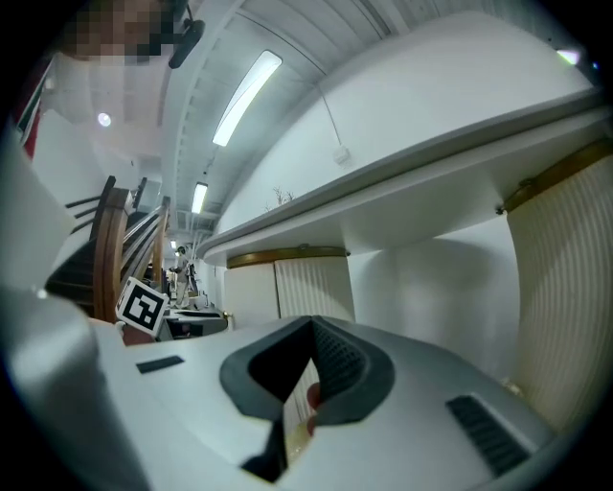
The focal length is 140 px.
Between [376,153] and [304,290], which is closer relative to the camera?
[304,290]

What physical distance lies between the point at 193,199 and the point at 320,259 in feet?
10.788

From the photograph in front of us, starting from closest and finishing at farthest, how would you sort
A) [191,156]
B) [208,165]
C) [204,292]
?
[191,156] < [208,165] < [204,292]

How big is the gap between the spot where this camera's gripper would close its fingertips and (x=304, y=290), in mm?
193

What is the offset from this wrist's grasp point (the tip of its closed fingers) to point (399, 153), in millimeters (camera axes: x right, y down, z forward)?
(85, -133, -5)

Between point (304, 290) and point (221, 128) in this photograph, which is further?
point (221, 128)

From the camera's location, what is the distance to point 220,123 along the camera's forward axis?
1.124m

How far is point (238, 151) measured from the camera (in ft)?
6.375

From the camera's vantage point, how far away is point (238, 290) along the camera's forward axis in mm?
308

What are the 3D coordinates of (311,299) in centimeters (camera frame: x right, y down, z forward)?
(0.4, 11.7, 29.7)

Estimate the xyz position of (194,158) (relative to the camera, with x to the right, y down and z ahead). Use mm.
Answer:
(-1929, -1447, 1823)

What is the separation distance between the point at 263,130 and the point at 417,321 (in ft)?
8.263

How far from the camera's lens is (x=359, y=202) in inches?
5.70

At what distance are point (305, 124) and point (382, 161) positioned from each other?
57.70 inches

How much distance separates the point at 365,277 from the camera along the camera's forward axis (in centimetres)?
68.7

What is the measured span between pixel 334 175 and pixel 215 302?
14.106ft

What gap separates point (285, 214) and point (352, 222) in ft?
0.305

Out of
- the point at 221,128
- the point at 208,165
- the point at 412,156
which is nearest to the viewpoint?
the point at 412,156

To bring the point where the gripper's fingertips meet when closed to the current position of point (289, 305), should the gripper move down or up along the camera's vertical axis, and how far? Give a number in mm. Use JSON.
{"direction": "down", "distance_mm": 70}

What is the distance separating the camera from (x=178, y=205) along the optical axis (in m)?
2.961

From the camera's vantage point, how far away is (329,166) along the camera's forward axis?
2.863ft

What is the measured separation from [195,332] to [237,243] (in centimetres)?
18.7

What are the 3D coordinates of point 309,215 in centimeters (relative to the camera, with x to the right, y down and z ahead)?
(0.0, -3.7, 17.8)

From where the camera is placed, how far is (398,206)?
0.157 m

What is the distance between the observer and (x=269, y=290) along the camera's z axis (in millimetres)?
286

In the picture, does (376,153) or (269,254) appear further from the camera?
(376,153)

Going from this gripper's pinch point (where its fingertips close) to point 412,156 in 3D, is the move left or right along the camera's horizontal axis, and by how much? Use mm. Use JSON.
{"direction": "right", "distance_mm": 96}
